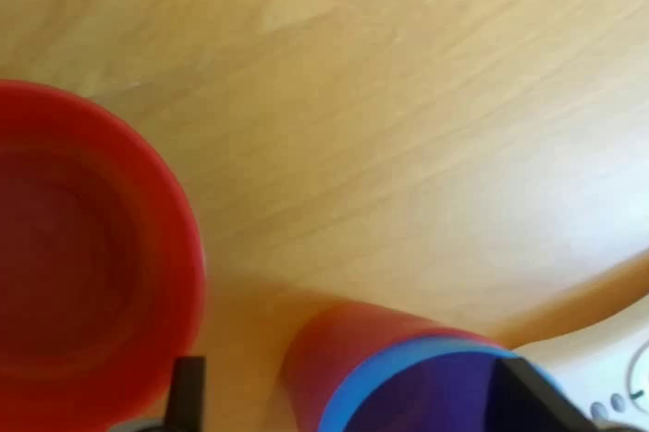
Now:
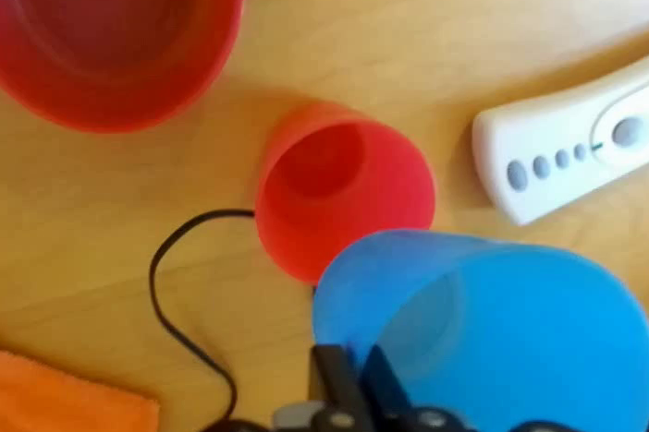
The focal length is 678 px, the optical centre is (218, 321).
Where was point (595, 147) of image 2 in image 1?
[635, 395]
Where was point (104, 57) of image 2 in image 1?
[32, 346]
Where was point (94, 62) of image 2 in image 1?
[20, 352]
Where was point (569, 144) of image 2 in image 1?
[605, 394]
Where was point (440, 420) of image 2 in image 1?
on the gripper
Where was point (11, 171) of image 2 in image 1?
out of view
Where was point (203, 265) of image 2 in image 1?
out of view
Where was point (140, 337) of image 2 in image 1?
out of view
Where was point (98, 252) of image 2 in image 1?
out of view
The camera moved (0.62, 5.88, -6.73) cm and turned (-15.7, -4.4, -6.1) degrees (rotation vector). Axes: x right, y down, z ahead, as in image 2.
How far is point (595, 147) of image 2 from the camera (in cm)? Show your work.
Same point in image 1: (635, 395)
Lens distortion: small
Corrected for the turn = (635, 395) rotated by (15.7, 4.4, 6.1) degrees = (709, 257)
Parallax in x = 709 - 595 = 114 px
Pixels from centre = 709 - 218 = 491 px
Depth = (focal length * move right - pixels from centre * move ahead) / parallax = (678 * 0.62 - 491 * (-6.73)) / 114 = (420.36 - (-3304.43)) / 114 = 3724.79 / 114 = 32.7 cm
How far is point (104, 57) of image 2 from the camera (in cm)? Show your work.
Same point in image 1: (32, 346)
Lens distortion: small
Corrected for the turn = (32, 346) rotated by (15.7, 4.4, 6.1) degrees = (91, 141)
Parallax in y = 141 - 57 = 84 px
Pixels from centre = 141 - 321 = -180 px
Depth = (focal length * move down - pixels from centre * move ahead) / parallax = (678 * 5.88 - (-180) * (-6.73)) / 84 = (3986.64 - 1211.4) / 84 = 2775.24 / 84 = 33.0 cm
